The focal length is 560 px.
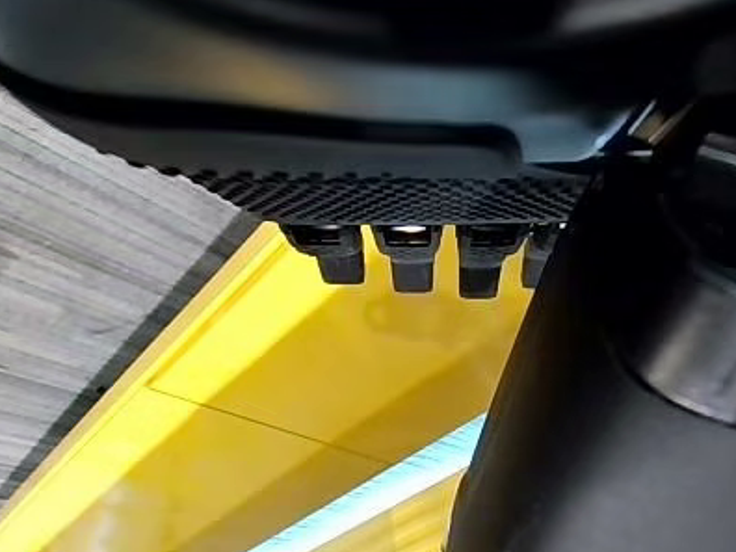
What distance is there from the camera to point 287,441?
85.5 cm

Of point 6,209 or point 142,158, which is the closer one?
point 142,158

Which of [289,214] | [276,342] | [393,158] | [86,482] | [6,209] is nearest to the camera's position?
[393,158]

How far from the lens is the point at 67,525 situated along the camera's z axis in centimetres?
99.0

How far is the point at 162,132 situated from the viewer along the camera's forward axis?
6.2 cm

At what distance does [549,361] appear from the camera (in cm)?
6.6

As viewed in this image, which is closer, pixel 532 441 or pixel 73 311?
pixel 532 441

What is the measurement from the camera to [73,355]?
3.199 ft

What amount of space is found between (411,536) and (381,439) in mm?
586

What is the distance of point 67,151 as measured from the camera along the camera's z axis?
0.737m

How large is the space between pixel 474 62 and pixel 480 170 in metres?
0.016

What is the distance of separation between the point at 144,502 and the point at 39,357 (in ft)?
0.933

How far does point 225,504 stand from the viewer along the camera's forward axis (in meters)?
0.985

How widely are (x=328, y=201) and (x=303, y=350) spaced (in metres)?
0.636

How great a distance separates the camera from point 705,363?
0.050 metres

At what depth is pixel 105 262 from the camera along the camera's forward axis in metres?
0.850

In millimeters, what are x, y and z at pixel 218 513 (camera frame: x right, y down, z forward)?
(-263, 423, 1008)

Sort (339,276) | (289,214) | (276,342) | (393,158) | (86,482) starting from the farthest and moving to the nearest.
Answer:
1. (86,482)
2. (276,342)
3. (339,276)
4. (289,214)
5. (393,158)

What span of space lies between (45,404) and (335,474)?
1.712 ft

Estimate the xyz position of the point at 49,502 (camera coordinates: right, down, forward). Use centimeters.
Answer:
(-49.4, 35.8, 93.1)

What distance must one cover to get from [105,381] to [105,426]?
244mm

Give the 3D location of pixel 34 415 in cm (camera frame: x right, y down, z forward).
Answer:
(-58.3, 25.1, 107.2)

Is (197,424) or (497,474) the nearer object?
(497,474)
